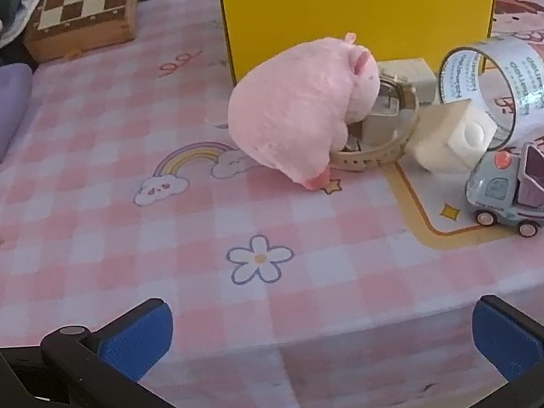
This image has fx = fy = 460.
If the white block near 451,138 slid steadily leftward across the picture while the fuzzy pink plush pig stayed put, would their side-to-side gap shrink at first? Yes.
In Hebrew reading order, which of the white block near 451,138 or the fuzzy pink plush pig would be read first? The white block.
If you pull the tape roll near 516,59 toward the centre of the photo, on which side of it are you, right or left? Left.
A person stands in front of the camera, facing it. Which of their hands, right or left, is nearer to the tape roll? Left.
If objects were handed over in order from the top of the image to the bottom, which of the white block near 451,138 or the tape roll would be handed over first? The tape roll.
